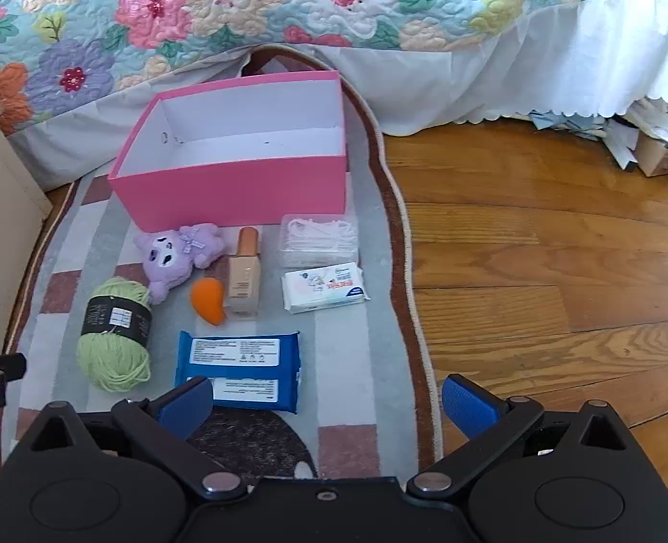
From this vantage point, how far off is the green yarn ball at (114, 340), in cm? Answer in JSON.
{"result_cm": 29.9}
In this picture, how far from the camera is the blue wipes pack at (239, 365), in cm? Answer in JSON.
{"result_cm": 33.4}
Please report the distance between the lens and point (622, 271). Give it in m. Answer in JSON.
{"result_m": 0.424}
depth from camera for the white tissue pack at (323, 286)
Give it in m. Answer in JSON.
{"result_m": 0.378}
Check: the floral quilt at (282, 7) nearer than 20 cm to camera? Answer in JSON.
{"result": false}
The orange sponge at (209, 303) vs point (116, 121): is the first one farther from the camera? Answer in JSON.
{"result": false}
